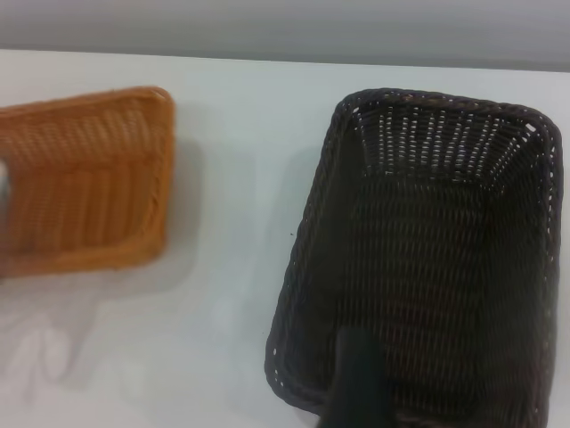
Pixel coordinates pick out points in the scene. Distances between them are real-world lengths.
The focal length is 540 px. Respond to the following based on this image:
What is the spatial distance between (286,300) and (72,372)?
242 millimetres

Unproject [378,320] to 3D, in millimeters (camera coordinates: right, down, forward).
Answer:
(90, 93, 494)

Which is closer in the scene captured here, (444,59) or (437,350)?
(437,350)

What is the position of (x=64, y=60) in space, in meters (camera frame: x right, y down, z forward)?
(-0.306, -0.225, 0.775)

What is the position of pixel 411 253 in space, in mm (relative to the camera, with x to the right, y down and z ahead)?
(127, 34, 523)

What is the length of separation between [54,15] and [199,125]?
32.0 centimetres

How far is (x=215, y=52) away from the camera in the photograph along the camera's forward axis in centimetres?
81.3

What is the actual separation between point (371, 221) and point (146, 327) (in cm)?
24.8

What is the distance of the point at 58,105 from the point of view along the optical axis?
56.5 centimetres

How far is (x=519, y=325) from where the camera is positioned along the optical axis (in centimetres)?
41.6

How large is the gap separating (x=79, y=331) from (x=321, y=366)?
0.247 m

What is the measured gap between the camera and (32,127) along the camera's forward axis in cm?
58.8

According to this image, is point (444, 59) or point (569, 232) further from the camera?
point (444, 59)

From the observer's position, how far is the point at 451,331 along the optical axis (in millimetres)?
480

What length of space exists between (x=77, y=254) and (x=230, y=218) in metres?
0.160

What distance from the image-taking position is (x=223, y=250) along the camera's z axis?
573 millimetres

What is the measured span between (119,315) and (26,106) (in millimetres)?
241

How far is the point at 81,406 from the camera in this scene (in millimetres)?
503

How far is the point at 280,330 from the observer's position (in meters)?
0.408

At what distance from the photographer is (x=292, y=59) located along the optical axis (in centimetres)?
79.6
